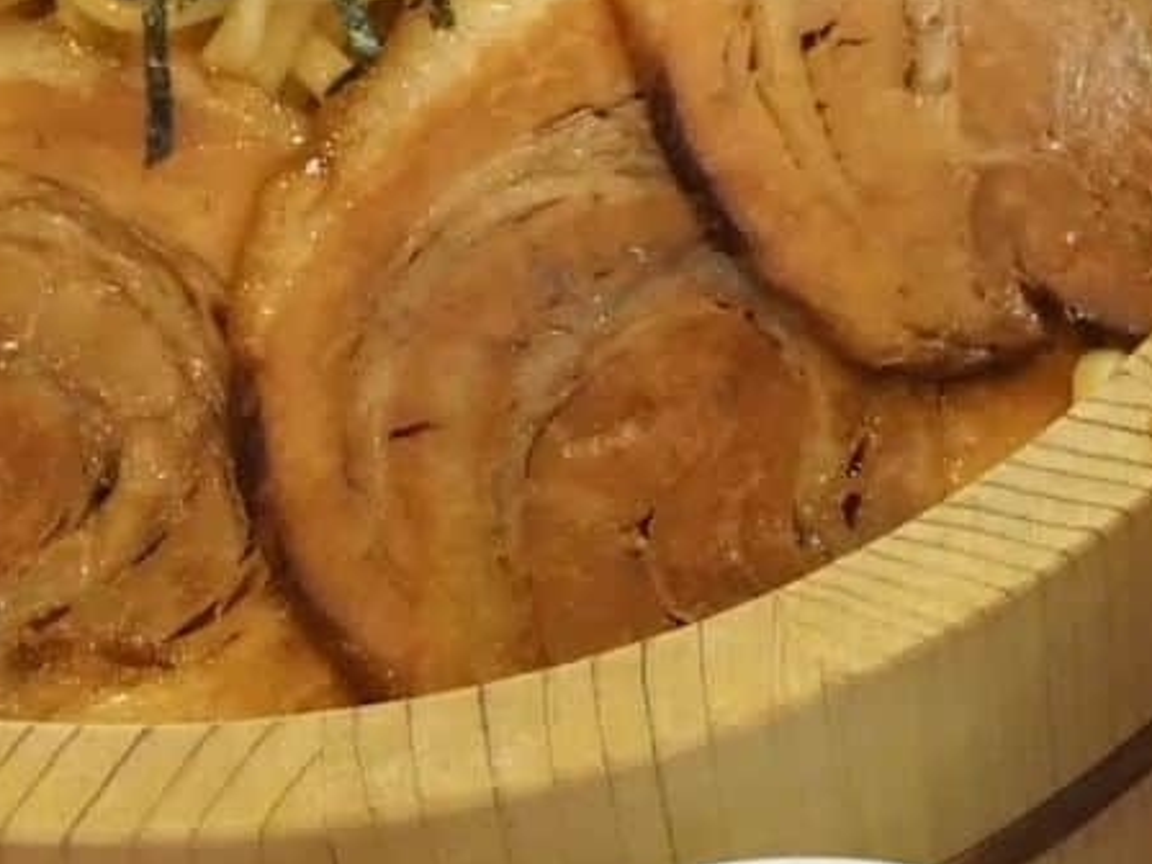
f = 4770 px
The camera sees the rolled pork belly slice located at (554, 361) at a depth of 18.5 inches.
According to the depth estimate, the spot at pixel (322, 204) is 18.4 inches from the camera.
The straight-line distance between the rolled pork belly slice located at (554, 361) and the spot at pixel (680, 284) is 0.6 inches.
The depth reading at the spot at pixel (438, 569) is 18.2 inches.
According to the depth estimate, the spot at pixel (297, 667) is 18.1 inches from the camera.
